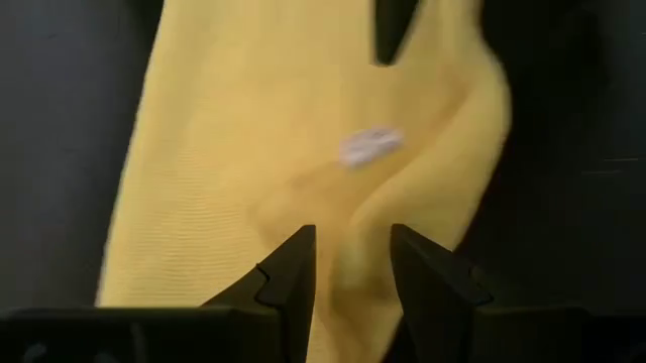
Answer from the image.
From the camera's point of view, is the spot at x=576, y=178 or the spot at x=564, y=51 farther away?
Comparing the spot at x=564, y=51 with the spot at x=576, y=178, the object at greater depth is the spot at x=564, y=51.
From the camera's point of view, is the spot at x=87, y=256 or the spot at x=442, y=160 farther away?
Comparing the spot at x=442, y=160 with the spot at x=87, y=256, the object at greater depth is the spot at x=87, y=256.
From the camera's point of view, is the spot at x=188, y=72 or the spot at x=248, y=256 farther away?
Comparing the spot at x=248, y=256 with the spot at x=188, y=72, the object at greater depth is the spot at x=188, y=72.
